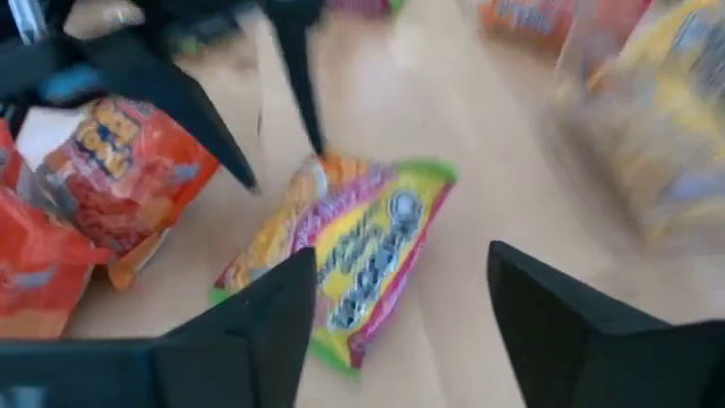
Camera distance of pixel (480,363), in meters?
I'd estimate 0.216 meters.
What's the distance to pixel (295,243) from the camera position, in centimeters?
The depth is 21.9 centimeters.
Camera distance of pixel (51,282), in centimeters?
I'd say 20.0 centimeters.
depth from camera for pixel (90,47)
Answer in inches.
Around 5.7 inches.
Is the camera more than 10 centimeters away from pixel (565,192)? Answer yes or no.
Yes.
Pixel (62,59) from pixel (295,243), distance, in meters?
My estimate is 0.136 meters.
